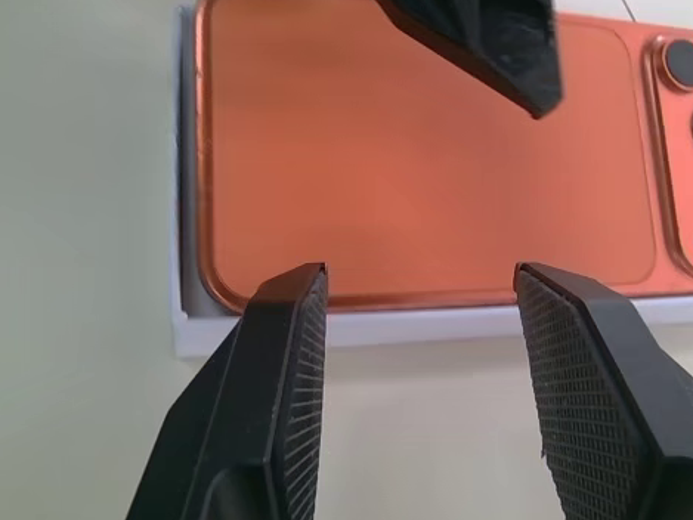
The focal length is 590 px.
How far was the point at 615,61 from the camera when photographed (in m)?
0.161

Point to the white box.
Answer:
[498, 321]

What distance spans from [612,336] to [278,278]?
0.160 feet

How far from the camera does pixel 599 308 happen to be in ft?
0.239

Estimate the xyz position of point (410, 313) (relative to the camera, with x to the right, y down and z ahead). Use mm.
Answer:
(13, 11, 119)

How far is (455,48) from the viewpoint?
9.4cm

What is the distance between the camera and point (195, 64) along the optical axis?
0.127 meters

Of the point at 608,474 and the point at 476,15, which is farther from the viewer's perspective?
the point at 476,15

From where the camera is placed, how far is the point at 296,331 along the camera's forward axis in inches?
2.87

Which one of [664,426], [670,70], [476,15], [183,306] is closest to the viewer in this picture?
[664,426]

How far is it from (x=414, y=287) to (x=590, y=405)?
54mm

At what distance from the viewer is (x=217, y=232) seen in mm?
121

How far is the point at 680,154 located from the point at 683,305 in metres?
0.043

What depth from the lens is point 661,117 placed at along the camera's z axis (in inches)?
6.36

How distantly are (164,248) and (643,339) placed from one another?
11.4cm

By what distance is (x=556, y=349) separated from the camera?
80mm

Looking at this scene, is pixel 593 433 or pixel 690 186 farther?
pixel 690 186

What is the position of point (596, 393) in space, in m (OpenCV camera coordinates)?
(0.029, 0.016, 0.067)
